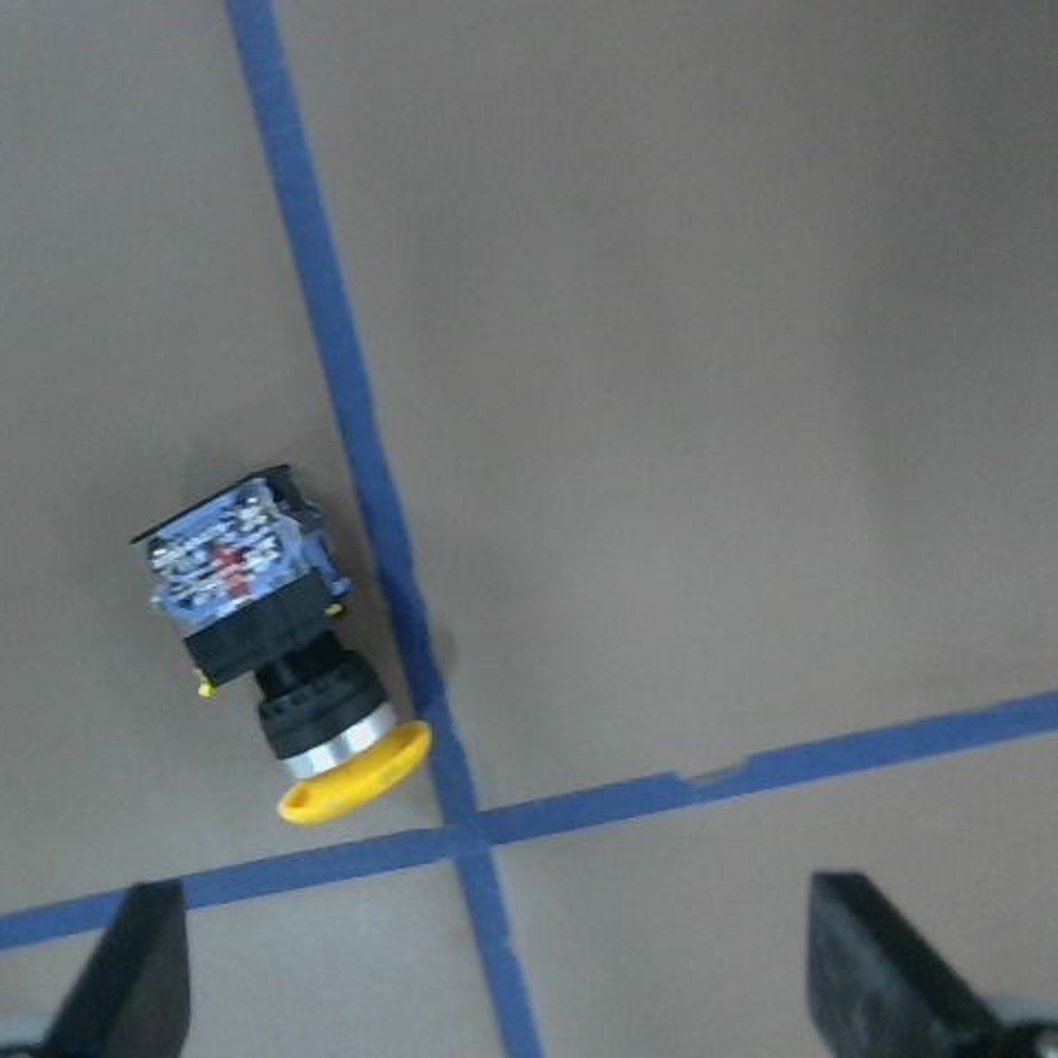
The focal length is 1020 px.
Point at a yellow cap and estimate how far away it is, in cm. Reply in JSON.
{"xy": [358, 781], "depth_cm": 22.1}
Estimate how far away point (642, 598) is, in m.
0.243
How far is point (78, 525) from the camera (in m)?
0.252
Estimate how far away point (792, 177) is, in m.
0.222
